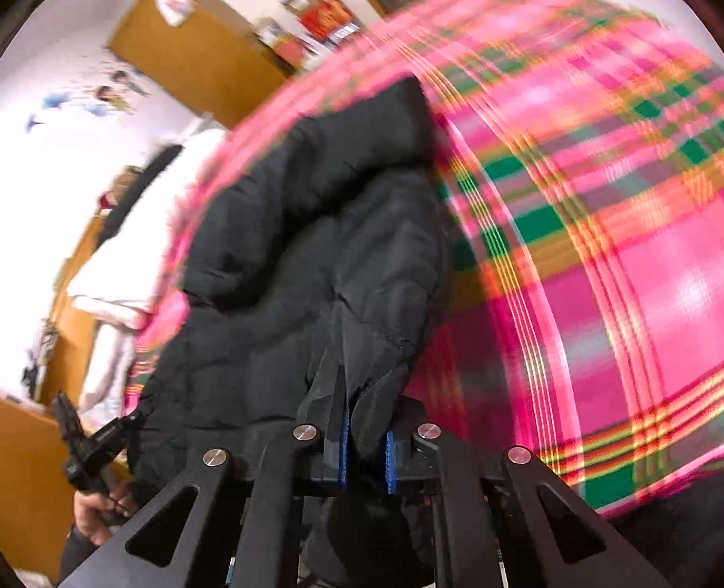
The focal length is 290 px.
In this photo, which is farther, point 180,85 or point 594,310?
point 180,85

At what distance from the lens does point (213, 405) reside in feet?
0.97

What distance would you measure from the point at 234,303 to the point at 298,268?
10.6cm

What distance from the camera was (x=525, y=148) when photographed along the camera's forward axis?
0.748ft

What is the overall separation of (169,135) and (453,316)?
2.21 meters

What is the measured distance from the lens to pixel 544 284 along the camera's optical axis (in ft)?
0.59

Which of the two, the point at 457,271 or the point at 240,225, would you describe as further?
the point at 240,225

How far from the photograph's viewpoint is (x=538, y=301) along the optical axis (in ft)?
0.58

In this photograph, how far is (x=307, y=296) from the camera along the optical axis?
0.28 meters

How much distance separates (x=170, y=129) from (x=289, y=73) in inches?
42.98

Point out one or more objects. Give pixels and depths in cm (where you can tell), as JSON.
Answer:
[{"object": "bed", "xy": [627, 268]}, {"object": "wooden door", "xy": [199, 63]}, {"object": "jacket", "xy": [317, 249], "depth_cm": 30.3}]

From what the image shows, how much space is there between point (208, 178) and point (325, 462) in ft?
4.10

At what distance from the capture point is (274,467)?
65 mm

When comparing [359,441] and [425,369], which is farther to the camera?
[425,369]

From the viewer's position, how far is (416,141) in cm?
25.4

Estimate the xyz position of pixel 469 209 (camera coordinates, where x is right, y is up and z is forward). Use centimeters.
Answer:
(9.7, 7.7, 24.4)

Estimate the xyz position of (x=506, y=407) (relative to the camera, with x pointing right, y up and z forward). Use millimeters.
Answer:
(95, -74, 165)

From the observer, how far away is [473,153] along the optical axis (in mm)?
267
